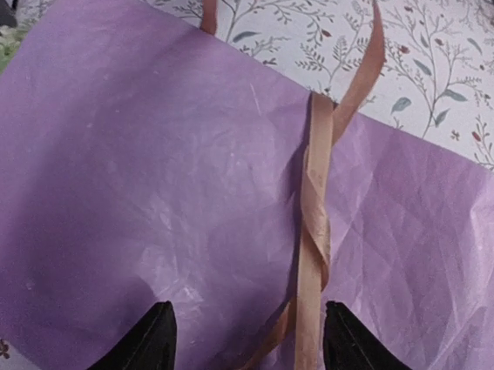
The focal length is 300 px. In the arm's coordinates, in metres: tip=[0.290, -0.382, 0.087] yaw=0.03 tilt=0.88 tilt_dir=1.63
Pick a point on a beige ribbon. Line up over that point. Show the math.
Beige ribbon: pixel (300, 315)
Going straight down, the gripper lands at: (251, 313)
Offset right in the picture ≈ 0.022 m
Offset up in the picture ≈ -0.001 m
Picture right, in the arm's axes = (cos(yaw), sin(yaw)) = (cos(0.03), sin(0.03)) = (1.000, 0.030)
Picture up, in the arm's axes = (-sin(yaw), cos(yaw)) = (-0.030, 1.000)
Move = offset right × picture right + offset up × picture up = 0.022 × (1.000, 0.030) + (-0.001) × (-0.030, 1.000) = (0.022, 0.000) m
New position = tip + move = (0.290, -0.382) + (0.022, 0.000) = (0.312, -0.382) m
Distance to move = √(0.022² + 0.000²) = 0.022 m
Already lined up (within 0.02 m)? 0.022 ≥ 0.02, so no
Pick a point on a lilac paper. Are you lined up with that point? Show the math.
Lilac paper: pixel (138, 145)
Going straight down, the gripper lands at: (251, 313)
Offset right in the picture ≈ -0.051 m
Offset up in the picture ≈ 0.072 m
Picture right, in the arm's axes = (cos(yaw), sin(yaw)) = (cos(0.03), sin(0.03)) = (1.000, 0.030)
Picture up, in the arm's axes = (-sin(yaw), cos(yaw)) = (-0.030, 1.000)
Move = offset right × picture right + offset up × picture up = -0.051 × (1.000, 0.030) + 0.072 × (-0.030, 1.000) = (-0.053, 0.070) m
New position = tip + move = (0.290, -0.382) + (-0.053, 0.070) = (0.237, -0.312) m
Distance to move = √((-0.053)² + 0.070²) = 0.088 m
Lined up (within 0.02 m)? 0.088 ≥ 0.02, so no
